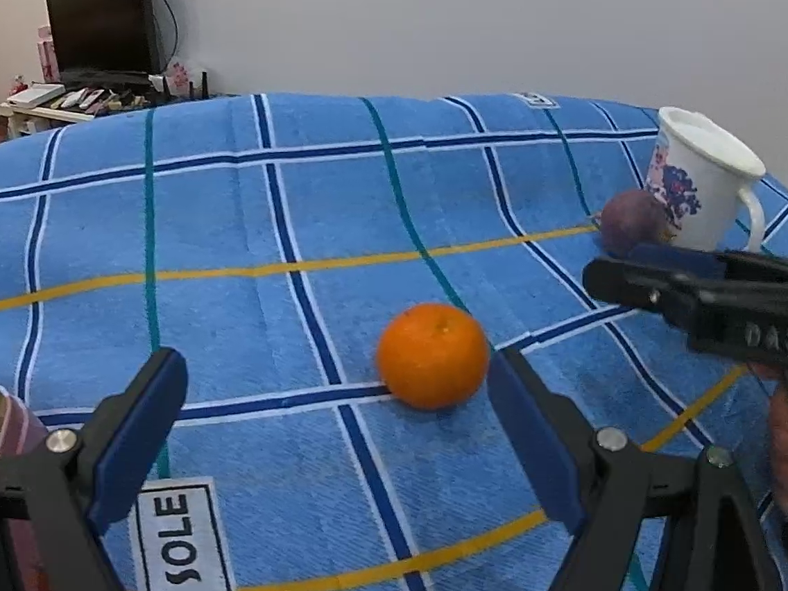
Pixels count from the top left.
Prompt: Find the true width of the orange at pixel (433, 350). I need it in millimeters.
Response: 46 millimeters

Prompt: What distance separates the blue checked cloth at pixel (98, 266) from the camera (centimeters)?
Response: 20.9 centimeters

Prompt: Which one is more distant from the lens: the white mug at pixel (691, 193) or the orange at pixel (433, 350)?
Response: the white mug

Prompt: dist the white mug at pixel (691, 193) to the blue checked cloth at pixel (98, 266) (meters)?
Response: 0.374 meters

